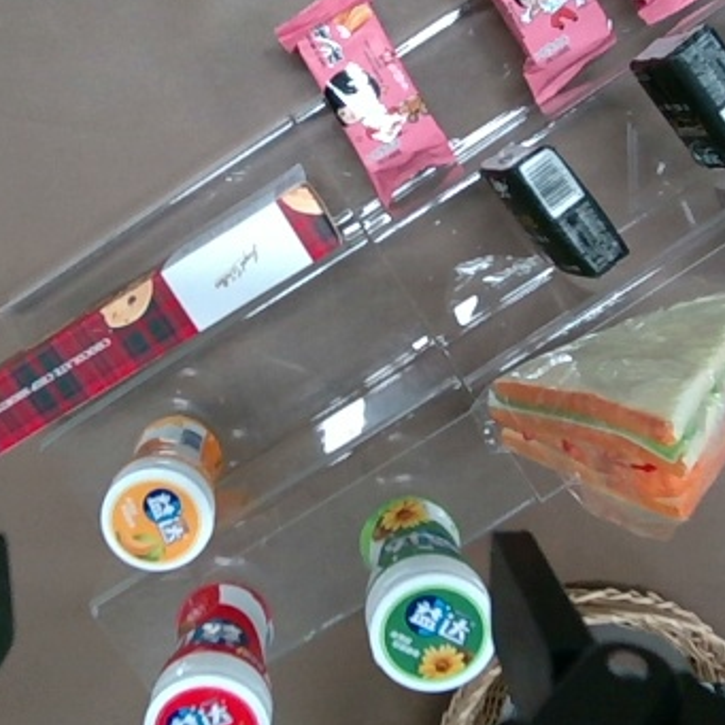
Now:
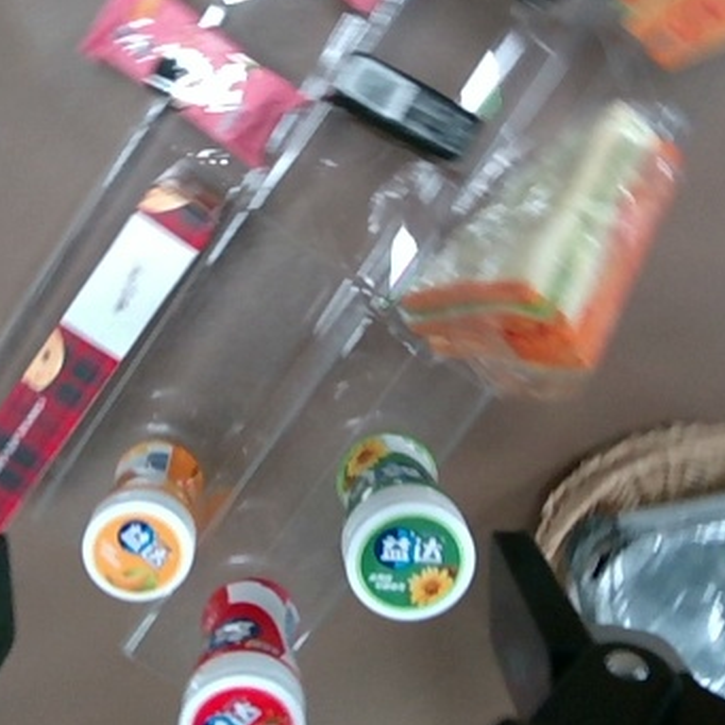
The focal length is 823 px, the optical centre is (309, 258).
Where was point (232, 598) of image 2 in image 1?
[223, 598]
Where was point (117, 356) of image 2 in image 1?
[198, 326]
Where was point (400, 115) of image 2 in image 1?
[562, 217]
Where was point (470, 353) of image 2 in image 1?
[544, 459]
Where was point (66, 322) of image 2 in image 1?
[165, 275]
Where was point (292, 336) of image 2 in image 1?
[338, 369]
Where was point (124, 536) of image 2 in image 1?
[150, 501]
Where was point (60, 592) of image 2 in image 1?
[15, 522]
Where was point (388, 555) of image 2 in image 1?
[416, 619]
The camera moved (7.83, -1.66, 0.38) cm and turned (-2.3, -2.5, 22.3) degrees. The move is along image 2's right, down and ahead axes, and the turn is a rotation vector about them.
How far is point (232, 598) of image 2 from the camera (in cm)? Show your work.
Match in image 1: (223, 598)
Lens distortion: small
With the camera's turn undone = (223, 598) rotated by (2.3, 2.5, -22.3) degrees = (386, 561)
Shift in x = 386 - 232 = 154 px
Pixels from centre = 386 - 309 = 77 px
Depth = (focal length * move right - pixels from centre * move ahead) / shift = (823 * 7.83 - 77 * 0.38) / 154 = (6444.09 - 29.26) / 154 = 6414.83 / 154 = 41.7 cm
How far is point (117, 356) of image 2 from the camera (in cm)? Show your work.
Match in image 1: (198, 326)
Lens distortion: small
With the camera's turn undone = (198, 326) rotated by (2.3, 2.5, -22.3) degrees = (261, 323)
Shift in x = 261 - 117 = 144 px
Pixels from centre = 261 - 309 = -48 px
Depth = (focal length * move right - pixels from centre * move ahead) / shift = (823 * 7.83 - (-48) * 0.38) / 144 = (6444.09 - (-18.24)) / 144 = 6462.33 / 144 = 44.9 cm
